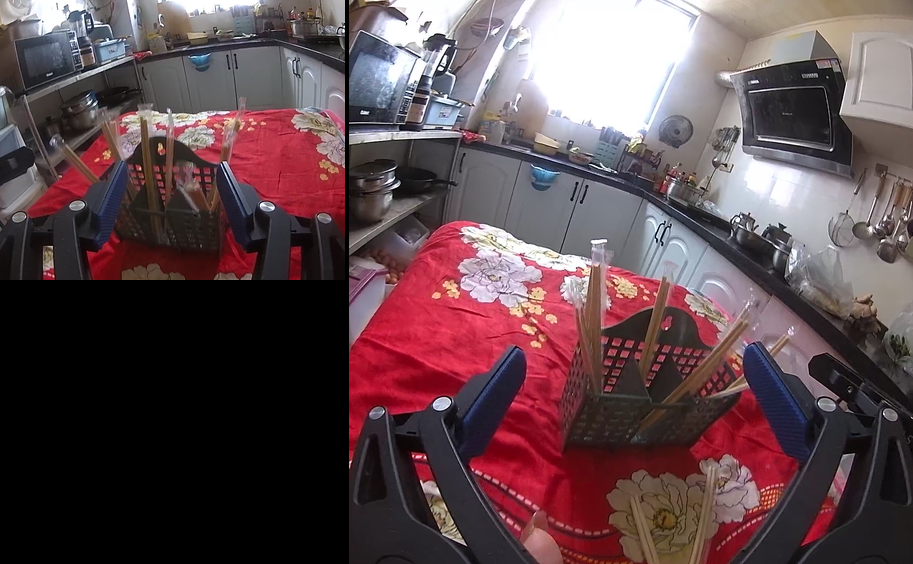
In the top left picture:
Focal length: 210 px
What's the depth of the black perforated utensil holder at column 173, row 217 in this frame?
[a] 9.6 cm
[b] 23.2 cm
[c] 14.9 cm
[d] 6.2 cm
b
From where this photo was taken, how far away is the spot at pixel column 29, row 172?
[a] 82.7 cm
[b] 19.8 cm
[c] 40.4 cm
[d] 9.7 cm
a
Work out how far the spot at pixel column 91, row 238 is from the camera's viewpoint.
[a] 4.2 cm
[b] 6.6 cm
b
